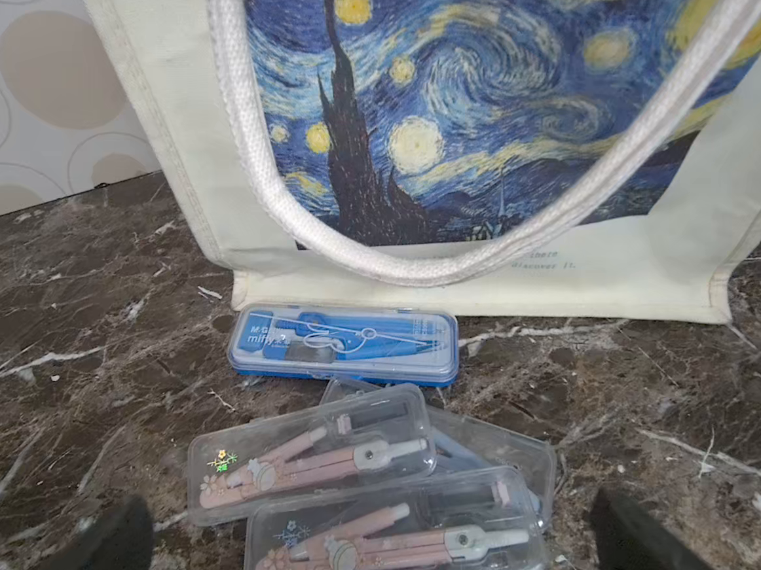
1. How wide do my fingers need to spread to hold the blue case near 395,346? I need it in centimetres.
That'd be about 4.7 cm.
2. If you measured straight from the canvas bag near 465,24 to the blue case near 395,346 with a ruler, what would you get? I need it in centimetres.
About 18.1 cm, straight-line.
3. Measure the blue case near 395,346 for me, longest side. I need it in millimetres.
It's about 155 mm long.
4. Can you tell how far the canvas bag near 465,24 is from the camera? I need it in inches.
I'd estimate 7.9 in.
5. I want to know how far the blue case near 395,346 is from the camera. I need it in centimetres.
29.5 cm.
